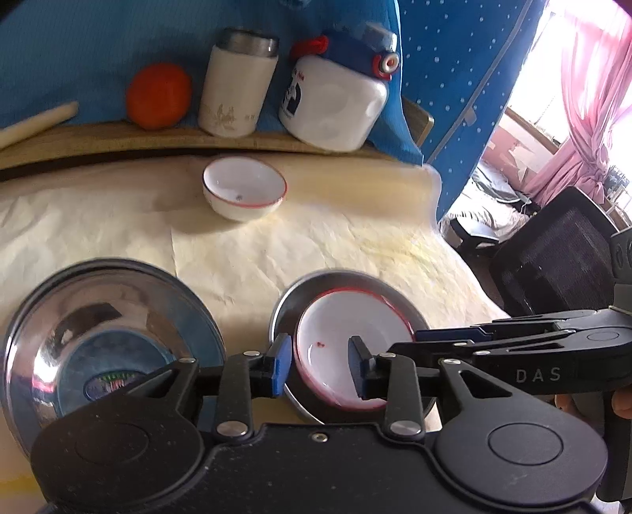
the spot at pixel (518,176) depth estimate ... 79 in.
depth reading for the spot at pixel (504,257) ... 33 in.
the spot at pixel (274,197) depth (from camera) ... 12 in.
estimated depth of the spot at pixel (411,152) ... 14 in.
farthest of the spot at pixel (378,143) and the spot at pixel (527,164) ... The spot at pixel (527,164).
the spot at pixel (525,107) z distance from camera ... 70 in.
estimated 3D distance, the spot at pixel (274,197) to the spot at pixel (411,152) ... 8 in.
